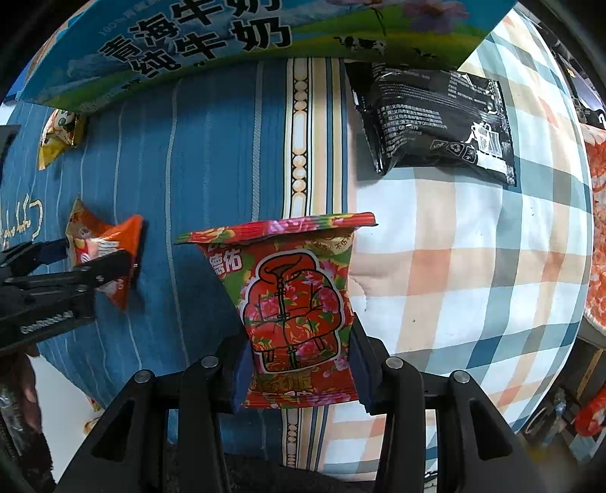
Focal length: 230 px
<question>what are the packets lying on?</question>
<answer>they're on fabric that's striped blue on one side and checked in blue, white and peach on the other.</answer>
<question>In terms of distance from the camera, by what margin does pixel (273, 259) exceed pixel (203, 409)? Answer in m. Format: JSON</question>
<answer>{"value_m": 0.036}</answer>
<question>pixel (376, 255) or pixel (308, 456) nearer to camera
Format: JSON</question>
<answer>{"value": "pixel (376, 255)"}</answer>
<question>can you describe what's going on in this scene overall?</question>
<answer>a black gripper is reaching around a shiny red and green floral packet in the middle of a patterned cloth. a second black gripper on the left is by an orange packet, and there's a black packet at the upper right. a blue carton with big chinese characters runs along the top.</answer>
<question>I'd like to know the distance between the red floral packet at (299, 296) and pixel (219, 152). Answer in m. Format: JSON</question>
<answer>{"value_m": 0.090}</answer>
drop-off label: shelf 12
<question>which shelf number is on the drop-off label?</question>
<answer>shelf 12</answer>
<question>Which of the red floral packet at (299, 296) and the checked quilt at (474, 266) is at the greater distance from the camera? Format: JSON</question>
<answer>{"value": "checked quilt"}</answer>
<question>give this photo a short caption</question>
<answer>robot grippers among snack packets on patterned cloth</answer>
